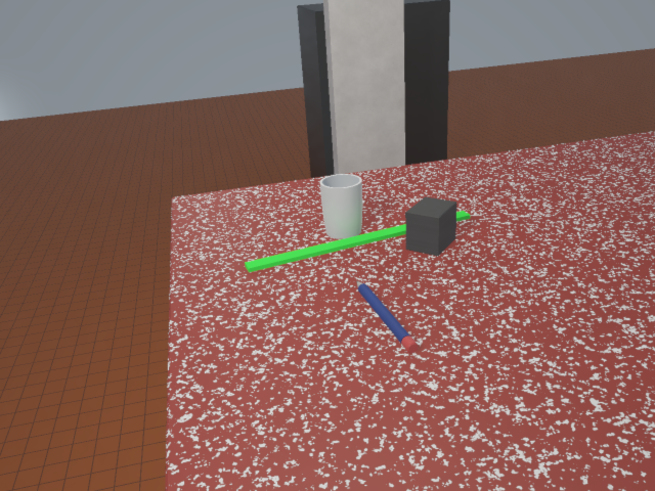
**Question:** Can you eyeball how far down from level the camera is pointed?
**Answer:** 26 deg

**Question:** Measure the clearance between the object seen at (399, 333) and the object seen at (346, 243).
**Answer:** 8 cm

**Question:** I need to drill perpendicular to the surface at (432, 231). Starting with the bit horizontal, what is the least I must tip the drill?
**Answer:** 0 deg

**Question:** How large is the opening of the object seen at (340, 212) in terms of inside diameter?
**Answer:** 4 cm

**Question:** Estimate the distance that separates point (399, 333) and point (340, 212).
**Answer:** 21 cm

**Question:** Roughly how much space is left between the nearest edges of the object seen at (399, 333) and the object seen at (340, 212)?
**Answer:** 11 cm

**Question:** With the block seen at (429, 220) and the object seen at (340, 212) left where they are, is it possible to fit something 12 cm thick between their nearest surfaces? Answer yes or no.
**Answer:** No

